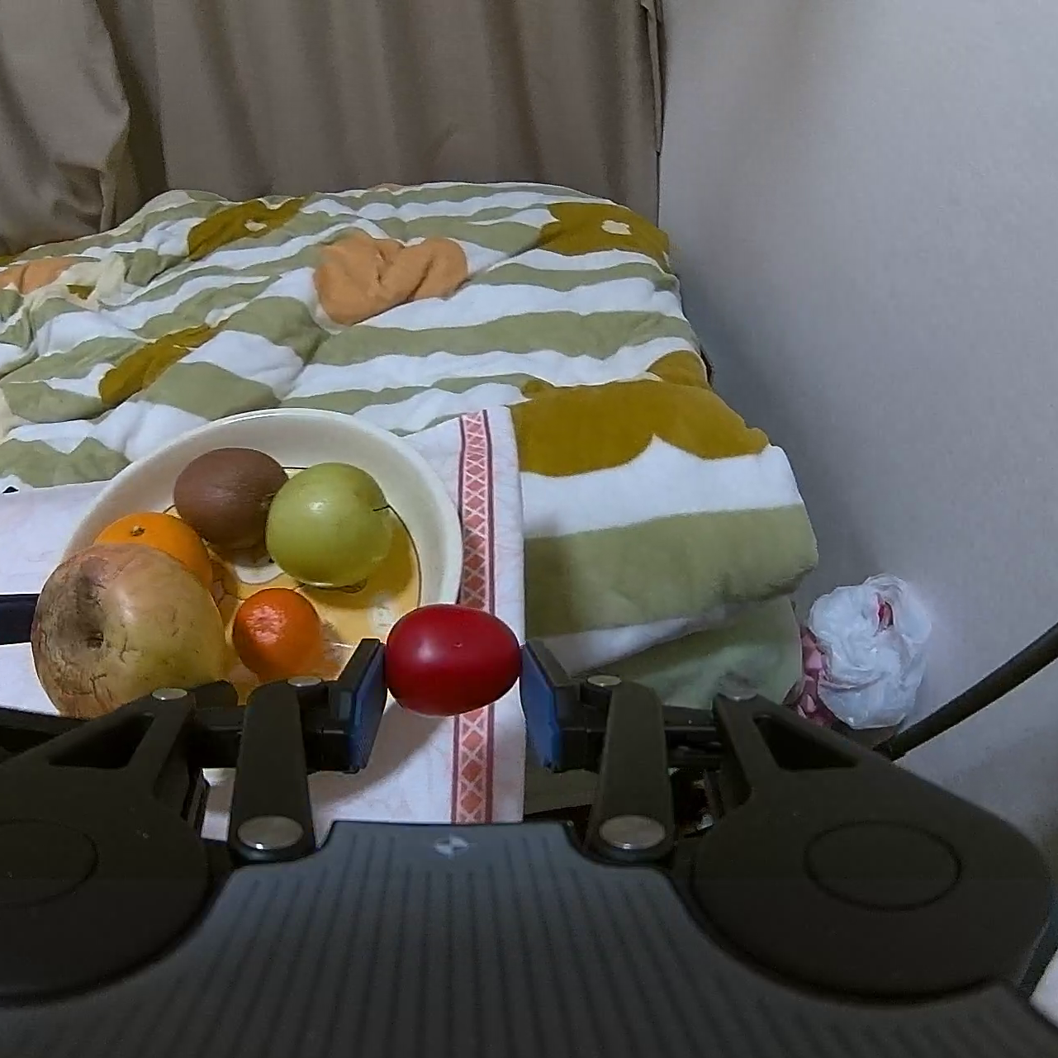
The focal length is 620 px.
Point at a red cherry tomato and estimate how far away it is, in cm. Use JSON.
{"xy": [451, 661], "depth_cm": 13.1}
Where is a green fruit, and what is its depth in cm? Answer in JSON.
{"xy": [327, 527], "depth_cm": 24.5}
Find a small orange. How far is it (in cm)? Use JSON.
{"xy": [176, 534], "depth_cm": 24.9}
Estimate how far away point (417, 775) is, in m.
0.22
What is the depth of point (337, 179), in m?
1.23
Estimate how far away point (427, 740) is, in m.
0.23
